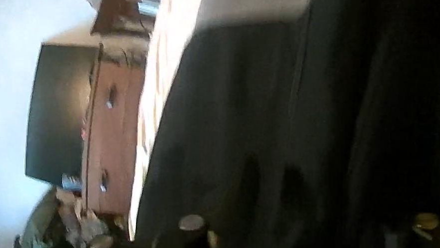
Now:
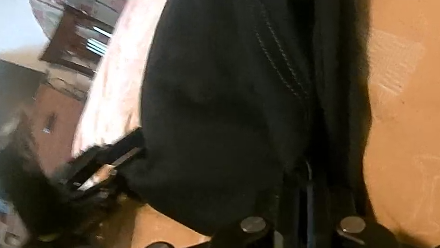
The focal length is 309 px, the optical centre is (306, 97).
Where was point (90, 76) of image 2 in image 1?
[147, 38]
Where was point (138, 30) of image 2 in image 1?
[182, 11]
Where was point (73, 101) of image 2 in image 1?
[132, 69]
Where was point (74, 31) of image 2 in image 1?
out of view
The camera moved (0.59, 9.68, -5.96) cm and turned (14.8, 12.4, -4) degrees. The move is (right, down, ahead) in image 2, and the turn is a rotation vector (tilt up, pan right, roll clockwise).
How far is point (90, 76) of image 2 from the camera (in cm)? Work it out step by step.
Same point in image 1: (147, 38)
Lens distortion: too large to triangulate
Estimated depth ≈ 154.6 cm
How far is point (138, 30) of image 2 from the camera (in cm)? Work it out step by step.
Same point in image 1: (182, 11)
Lens distortion: too large to triangulate
Estimated depth ≈ 59.2 cm
